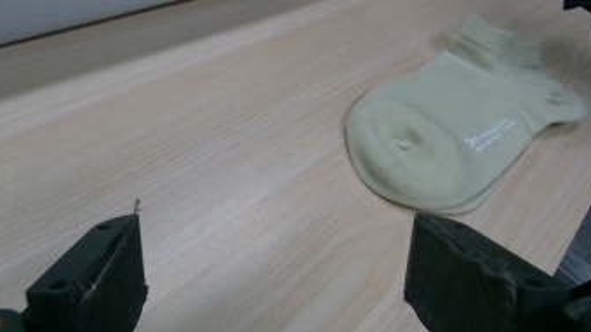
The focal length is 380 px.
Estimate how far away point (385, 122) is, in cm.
21.6
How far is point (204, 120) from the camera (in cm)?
17.8
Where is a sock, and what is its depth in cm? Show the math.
Position in the image: (445, 124)
Opposite edges: (415, 70), (500, 175)
Apparent size = √((500 - 415)² + (175 - 70)²) = 135 px
Physical size ≈ 9.0 cm
Distance from the camera = focal length × physical size / apparent size = 380 × 9.0 / 135 = 25.3 cm
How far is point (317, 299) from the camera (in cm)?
14.4
